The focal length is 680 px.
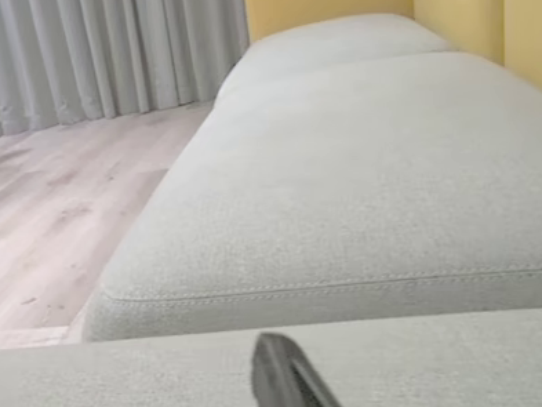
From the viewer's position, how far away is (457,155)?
767 millimetres

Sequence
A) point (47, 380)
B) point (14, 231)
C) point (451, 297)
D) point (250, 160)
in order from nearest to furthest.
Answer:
1. point (47, 380)
2. point (451, 297)
3. point (250, 160)
4. point (14, 231)

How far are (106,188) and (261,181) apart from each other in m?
1.65

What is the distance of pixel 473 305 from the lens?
0.57 m

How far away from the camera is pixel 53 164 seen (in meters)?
2.82

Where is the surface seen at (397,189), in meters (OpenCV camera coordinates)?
(0.114, -0.010, 0.690)

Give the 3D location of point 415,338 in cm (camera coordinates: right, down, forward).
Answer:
(8.3, 8.0, 41.9)

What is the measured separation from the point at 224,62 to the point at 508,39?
7.500ft

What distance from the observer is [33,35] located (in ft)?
11.99

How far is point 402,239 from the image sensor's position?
61.2 cm

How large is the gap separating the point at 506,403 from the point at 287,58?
63.59 inches

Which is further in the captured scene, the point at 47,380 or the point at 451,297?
the point at 451,297

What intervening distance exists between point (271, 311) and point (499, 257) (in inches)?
7.09

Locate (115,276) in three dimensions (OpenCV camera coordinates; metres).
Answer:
(-0.149, 0.069, 0.646)

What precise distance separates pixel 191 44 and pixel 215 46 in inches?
4.99

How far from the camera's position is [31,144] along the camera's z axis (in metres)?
3.36

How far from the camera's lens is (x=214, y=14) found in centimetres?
359.6

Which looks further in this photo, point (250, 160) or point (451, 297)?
point (250, 160)

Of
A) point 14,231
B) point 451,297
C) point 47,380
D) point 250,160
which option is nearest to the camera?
point 47,380

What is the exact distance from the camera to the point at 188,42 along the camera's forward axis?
3.63m

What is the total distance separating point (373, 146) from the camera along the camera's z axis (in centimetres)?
81.8

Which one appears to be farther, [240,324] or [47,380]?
[240,324]

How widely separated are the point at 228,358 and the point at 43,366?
0.12 m
